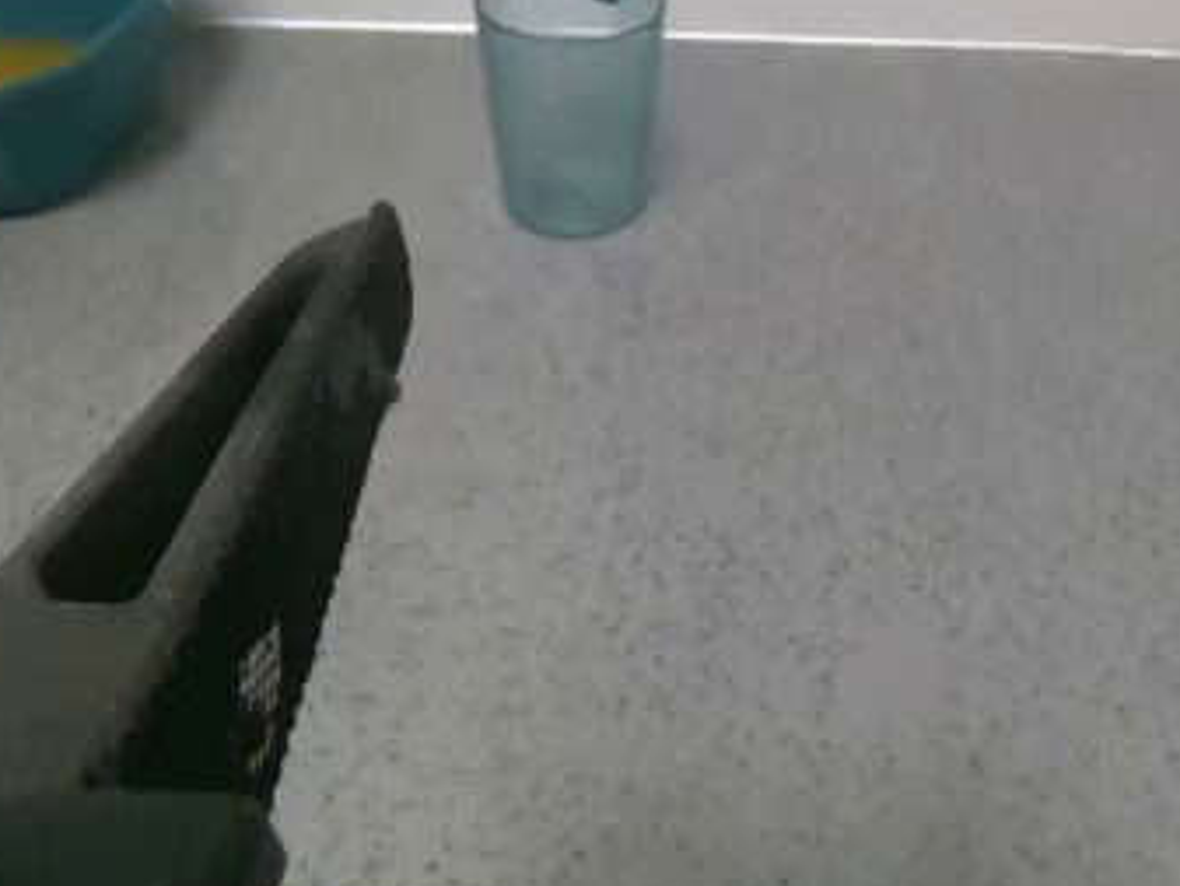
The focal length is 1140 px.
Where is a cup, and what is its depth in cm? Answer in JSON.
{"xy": [572, 92], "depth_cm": 48.9}
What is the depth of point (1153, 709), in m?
0.371
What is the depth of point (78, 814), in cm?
6.2
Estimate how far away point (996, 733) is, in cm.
36.1
